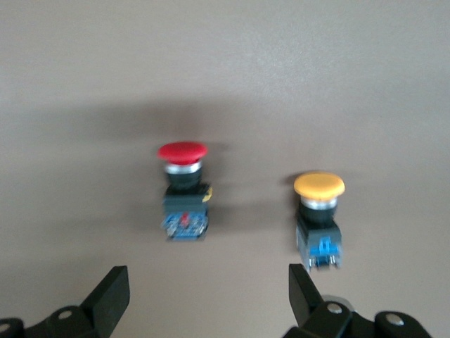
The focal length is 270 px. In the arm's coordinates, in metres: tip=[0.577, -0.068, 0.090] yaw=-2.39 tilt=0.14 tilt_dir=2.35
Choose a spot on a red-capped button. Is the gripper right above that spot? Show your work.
Red-capped button: at (177, 153)
Where the gripper would land: (213, 210)
Gap right in the image: about -0.026 m
Gap up in the image: about 0.059 m
Image right, in the arm's axes = (cos(yaw), sin(yaw)) = (cos(-2.39), sin(-2.39)) = (-0.731, -0.683)
Image up, in the arm's axes = (-sin(yaw), cos(yaw)) = (0.683, -0.731)
Move = gap right * image right + gap up * image up = -0.026 * (-0.731, -0.683) + 0.059 * (0.683, -0.731) = (0.059, -0.025) m
New position = tip + move = (0.577, -0.068) + (0.059, -0.025) = (0.636, -0.093) m
Distance to move = sqrt(0.059^2 + (-0.025)^2) = 0.064 m
Lined up (within 0.02 m)? 0.064 >= 0.02, so no
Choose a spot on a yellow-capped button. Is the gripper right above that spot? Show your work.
Yellow-capped button: at (316, 186)
Where the gripper would land: (213, 210)
Gap right in the image: about 0.084 m
Gap up in the image: about 0.031 m
Image right, in the arm's axes = (cos(yaw), sin(yaw)) = (cos(-2.39), sin(-2.39)) = (-0.731, -0.683)
Image up, in the arm's axes = (-sin(yaw), cos(yaw)) = (0.683, -0.731)
Move = gap right * image right + gap up * image up = 0.084 * (-0.731, -0.683) + 0.031 * (0.683, -0.731) = (-0.040, -0.080) m
New position = tip + move = (0.577, -0.068) + (-0.040, -0.080) = (0.537, -0.148) m
Distance to move = sqrt((-0.040)^2 + (-0.080)^2) = 0.089 m
Lined up (within 0.02 m)? 0.089 >= 0.02, so no
